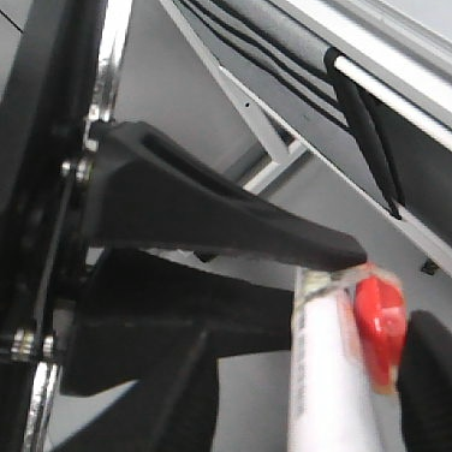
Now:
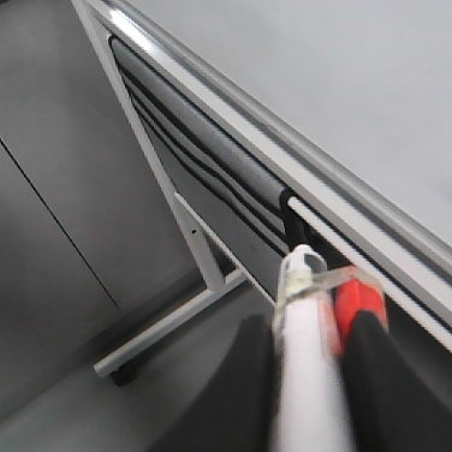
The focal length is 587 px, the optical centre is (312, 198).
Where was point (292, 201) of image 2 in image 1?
[339, 62]
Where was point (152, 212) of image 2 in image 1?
[201, 90]
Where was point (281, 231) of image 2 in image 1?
[333, 98]
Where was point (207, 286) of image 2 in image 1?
[272, 158]
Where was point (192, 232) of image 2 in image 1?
[246, 106]
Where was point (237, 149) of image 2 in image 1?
[268, 7]
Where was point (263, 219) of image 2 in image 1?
[312, 87]
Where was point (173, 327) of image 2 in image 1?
hidden
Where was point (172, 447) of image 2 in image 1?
on the gripper
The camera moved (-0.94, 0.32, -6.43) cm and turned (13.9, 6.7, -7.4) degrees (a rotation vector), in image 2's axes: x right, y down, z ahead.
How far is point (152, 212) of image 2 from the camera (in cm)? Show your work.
Same point in image 1: (201, 90)
Lens distortion: small
Corrected for the turn = (201, 90) rotated by (-13.9, -6.7, 7.4) degrees = (136, 214)
Parallax in x = 136 - 152 = -16 px
Pixels from centre = 136 - 312 = -176 px
Depth = (focal length * move right - pixels from centre * move ahead) / parallax = (587 * (-0.94) - (-176) * (-6.43)) / (-16) = (-551.78 - 1131.68) / (-16) = -1683.46 / (-16) = 105.2 cm
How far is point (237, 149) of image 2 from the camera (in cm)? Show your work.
Same point in image 1: (268, 7)
Lens distortion: small
Corrected for the turn = (268, 7) rotated by (-13.9, -6.7, 7.4) degrees = (217, 146)
Parallax in x = 217 - 237 = -20 px
Pixels from centre = 217 - 312 = -95 px
Depth = (focal length * move right - pixels from centre * move ahead) / parallax = (587 * (-0.94) - (-95) * (-6.43)) / (-20) = (-551.78 - 610.85) / (-20) = -1162.63 / (-20) = 58.1 cm
